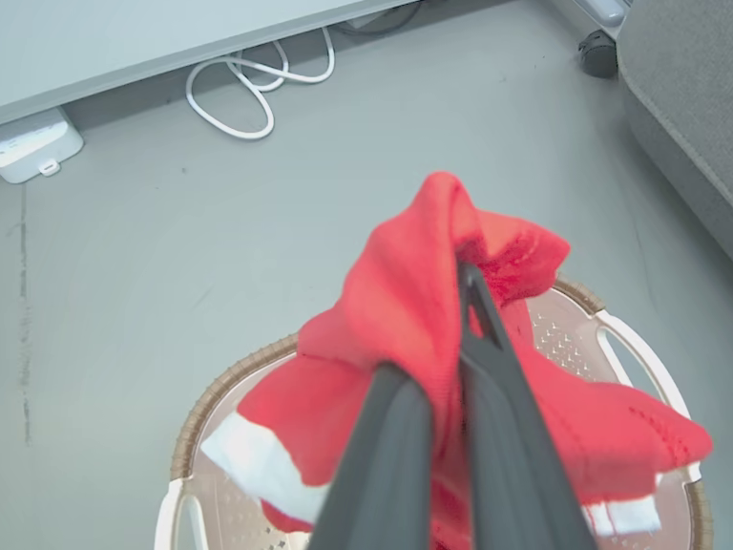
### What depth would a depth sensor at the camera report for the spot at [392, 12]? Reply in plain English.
Its depth is about 66.9 cm.

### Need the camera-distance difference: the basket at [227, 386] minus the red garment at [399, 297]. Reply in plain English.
The basket at [227, 386] is farther by 23.2 cm.

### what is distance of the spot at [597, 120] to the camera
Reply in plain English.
The depth is 56.2 cm.

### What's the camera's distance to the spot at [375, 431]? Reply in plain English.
Maybe 6.6 cm.

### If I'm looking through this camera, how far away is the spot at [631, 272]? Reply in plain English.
Somewhere near 47.1 cm.

